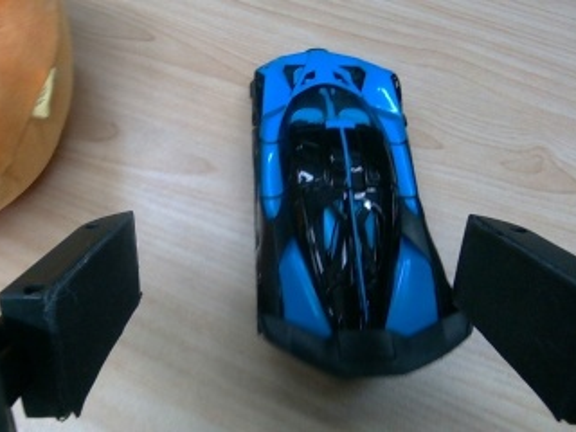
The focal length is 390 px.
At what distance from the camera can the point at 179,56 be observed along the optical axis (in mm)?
206

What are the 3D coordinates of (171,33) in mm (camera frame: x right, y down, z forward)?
(-65, -102, 213)

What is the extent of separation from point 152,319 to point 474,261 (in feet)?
0.373

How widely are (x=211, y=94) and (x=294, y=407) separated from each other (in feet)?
0.487

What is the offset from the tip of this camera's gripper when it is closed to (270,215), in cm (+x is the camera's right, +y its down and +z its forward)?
(-0.6, -0.7, 3.1)

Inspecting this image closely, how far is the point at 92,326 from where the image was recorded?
0.223 feet

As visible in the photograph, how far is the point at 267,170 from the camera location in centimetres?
15.4

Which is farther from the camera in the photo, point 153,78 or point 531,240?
point 153,78

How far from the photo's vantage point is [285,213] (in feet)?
0.469

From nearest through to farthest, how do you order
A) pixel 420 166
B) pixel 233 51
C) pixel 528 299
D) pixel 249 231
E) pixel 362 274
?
pixel 528 299 < pixel 362 274 < pixel 249 231 < pixel 420 166 < pixel 233 51

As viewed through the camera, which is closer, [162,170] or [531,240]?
[531,240]

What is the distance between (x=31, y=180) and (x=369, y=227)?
131mm

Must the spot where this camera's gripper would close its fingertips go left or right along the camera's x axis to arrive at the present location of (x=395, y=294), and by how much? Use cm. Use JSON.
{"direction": "right", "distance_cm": 3.5}

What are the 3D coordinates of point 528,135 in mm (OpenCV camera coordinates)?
(119, -40, 204)

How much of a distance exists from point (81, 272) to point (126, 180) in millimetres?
116

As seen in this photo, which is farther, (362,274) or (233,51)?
(233,51)

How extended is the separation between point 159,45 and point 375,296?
0.569 feet

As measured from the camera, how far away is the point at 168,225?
16.4 centimetres

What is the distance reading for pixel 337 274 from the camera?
13.4cm

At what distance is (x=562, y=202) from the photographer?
0.189m

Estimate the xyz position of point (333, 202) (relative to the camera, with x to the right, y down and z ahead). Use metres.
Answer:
(0.016, -0.005, 0.143)

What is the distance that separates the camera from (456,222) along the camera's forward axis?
0.179 meters

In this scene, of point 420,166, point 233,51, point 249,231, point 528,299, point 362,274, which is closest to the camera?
point 528,299

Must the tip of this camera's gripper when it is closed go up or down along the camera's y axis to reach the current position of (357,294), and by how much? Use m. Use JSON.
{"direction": "down", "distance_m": 0.019}

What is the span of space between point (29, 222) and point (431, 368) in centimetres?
17.3

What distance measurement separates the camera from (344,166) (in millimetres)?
150

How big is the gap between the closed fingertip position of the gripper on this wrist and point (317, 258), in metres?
0.026
